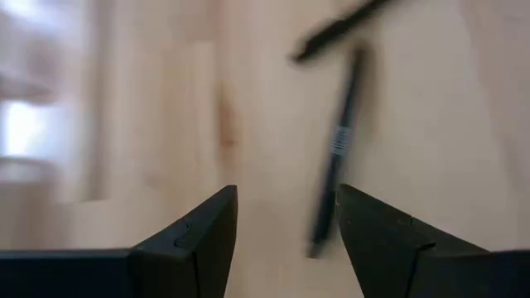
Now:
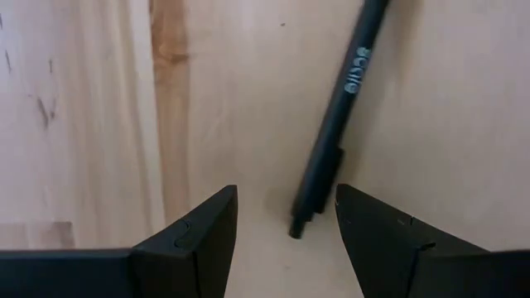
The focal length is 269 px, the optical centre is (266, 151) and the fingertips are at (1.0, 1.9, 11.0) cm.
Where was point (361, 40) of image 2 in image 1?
[339, 121]
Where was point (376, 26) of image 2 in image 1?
[346, 108]
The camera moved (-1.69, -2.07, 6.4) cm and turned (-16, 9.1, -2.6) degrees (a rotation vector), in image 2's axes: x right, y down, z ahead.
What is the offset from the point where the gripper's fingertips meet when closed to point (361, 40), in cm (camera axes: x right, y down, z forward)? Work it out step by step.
In image 1: (339, 121)
Lens distortion: small
Without the rotation = (339, 121) rotated by (16, -9.1, 2.6) degrees = (301, 45)
Parallax in x = 301 − 361 = -60 px
Pixels from centre = 301 − 266 = 35 px
Depth = (focal length × move right − pixels from centre × move ahead) / parallax = (269 × (-1.69) − 35 × 6.4) / (-60) = (-454.61 − 224) / (-60) = -678.61 / (-60) = 11.3 cm
Right of the camera = (x − centre x) × depth / focal length = (361 − 266) × 11.3 / 269 = 4.0 cm
Down from the camera = (y − centre y) × depth / focal length = (40 − 151) × 11.3 / 269 = -4.7 cm
From the fingertips = (right, down, depth) − fingertips = (4.0, -4.7, 11.3) − (1.0, 1.9, 11.0) = (3.0, -6.6, 0.3) cm
Would closing now pinch that exact spot? no
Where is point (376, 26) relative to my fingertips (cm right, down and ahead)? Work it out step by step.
In image 1: (346, 108)
Lens distortion: small
Without the rotation = (346, 108) rotated by (16, -9.1, 2.6) degrees = (309, 31)
Parallax in x = 309 − 376 = -67 px
Pixels from centre = 309 − 266 = 43 px
Depth = (focal length × move right − pixels from centre × move ahead) / parallax = (269 × (-1.69) − 43 × 6.4) / (-67) = (-454.61 − 275.2) / (-67) = -729.81 / (-67) = 10.9 cm
Right of the camera = (x − centre x) × depth / focal length = (376 − 266) × 10.9 / 269 = 4.5 cm
Down from the camera = (y − centre y) × depth / focal length = (26 − 151) × 10.9 / 269 = -5.1 cm
From the fingertips = (right, down, depth) − fingertips = (4.5, -5.1, 10.9) − (1.0, 1.9, 11.0) = (3.5, -7.0, -0.1) cm
Would closing now pinch that exact spot? no
